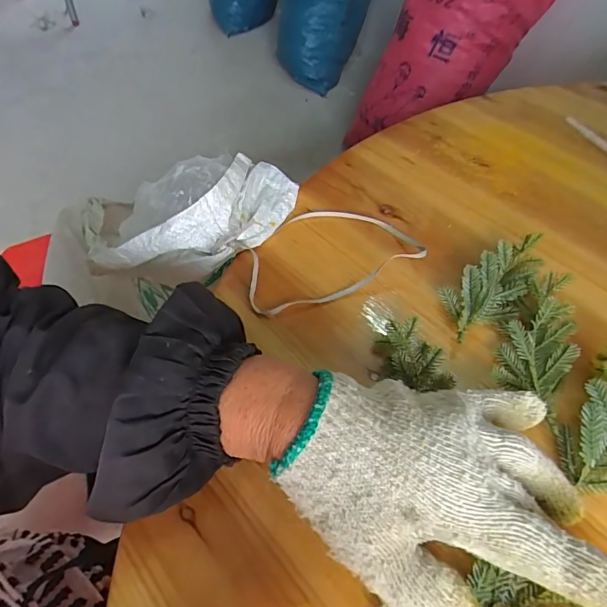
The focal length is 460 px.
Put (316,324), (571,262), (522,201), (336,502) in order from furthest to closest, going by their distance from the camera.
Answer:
(522,201)
(571,262)
(316,324)
(336,502)

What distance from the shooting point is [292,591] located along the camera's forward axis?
234 mm

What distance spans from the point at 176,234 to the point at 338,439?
9.35 inches

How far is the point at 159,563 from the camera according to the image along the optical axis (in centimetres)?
24.3

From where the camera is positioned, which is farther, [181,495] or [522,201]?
[522,201]

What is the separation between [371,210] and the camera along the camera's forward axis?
439mm

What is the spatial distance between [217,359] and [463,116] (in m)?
0.468

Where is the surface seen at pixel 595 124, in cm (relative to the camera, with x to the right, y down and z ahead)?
(35.5, -21.7, 55.8)

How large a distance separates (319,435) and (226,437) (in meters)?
0.051

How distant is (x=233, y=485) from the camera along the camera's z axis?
268 mm

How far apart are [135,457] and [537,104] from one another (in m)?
0.605

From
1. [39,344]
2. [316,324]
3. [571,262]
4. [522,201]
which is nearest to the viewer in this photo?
[39,344]

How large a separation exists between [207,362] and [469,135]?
438mm

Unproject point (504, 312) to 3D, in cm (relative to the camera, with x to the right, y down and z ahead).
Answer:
(15.2, 0.7, 34.8)

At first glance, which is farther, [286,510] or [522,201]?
[522,201]

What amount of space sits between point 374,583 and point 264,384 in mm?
105

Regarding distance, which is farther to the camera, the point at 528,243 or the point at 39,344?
the point at 528,243

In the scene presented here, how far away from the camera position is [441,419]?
23.5cm

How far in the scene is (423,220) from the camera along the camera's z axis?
43.0cm

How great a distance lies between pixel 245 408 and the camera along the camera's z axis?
0.227 meters

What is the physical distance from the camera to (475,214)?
1.436 ft

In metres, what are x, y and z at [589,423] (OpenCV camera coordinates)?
(0.170, 0.072, 0.274)

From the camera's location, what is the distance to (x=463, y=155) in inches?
19.74
